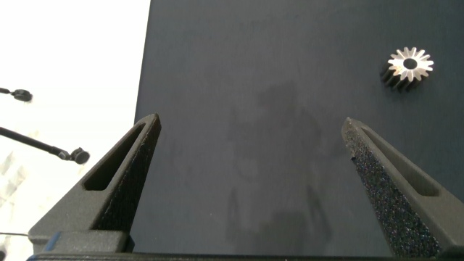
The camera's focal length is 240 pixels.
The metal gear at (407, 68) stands 3.2 centimetres high.
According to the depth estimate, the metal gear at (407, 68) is 30.4 centimetres from the camera.
